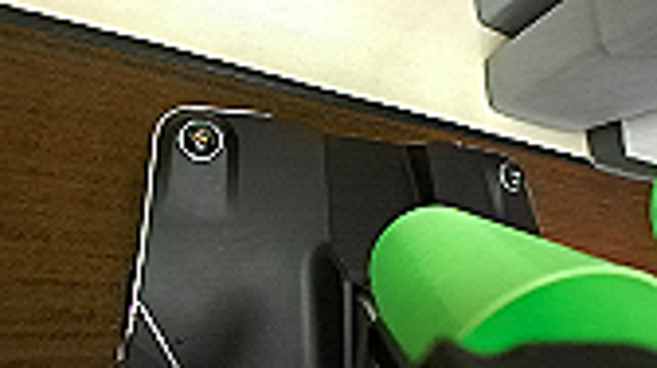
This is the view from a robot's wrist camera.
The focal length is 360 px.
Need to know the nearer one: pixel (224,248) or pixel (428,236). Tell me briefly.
Pixel (428,236) is closer.
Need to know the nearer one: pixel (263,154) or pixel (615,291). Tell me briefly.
Pixel (615,291) is closer.
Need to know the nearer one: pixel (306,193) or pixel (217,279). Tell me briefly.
Pixel (217,279) is closer.
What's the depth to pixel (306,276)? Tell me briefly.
About 43.9 cm from the camera.
